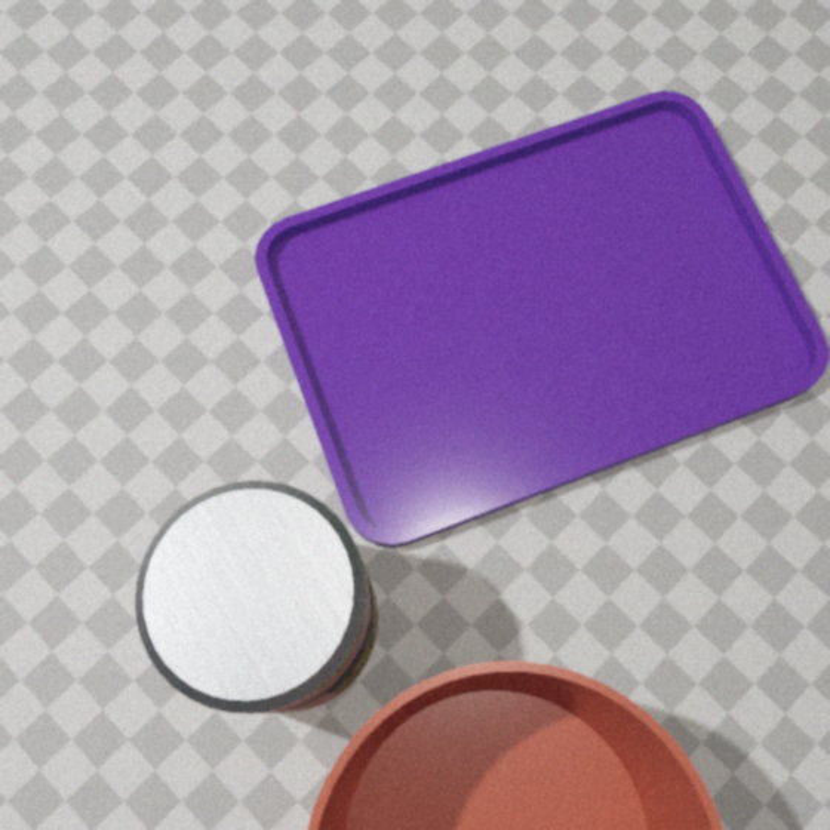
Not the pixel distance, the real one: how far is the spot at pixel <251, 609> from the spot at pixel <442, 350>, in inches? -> 7.0 in
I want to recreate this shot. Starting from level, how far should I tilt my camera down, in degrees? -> 74 deg
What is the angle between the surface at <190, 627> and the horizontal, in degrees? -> 0 deg
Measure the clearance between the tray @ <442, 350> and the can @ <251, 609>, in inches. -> 0.3 in
